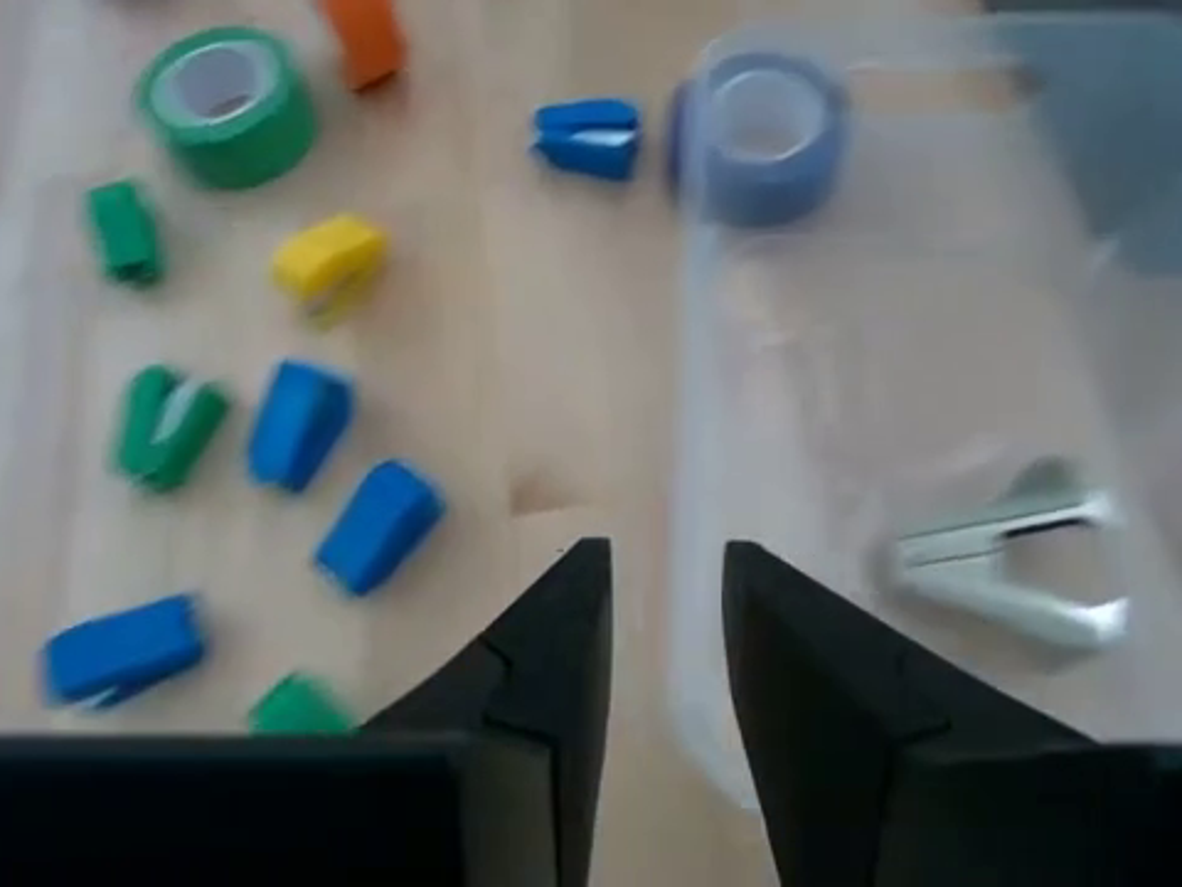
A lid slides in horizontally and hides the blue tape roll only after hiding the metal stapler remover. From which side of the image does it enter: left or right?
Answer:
right
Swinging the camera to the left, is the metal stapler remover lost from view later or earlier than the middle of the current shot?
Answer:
earlier
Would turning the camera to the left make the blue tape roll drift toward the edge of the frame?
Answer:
yes
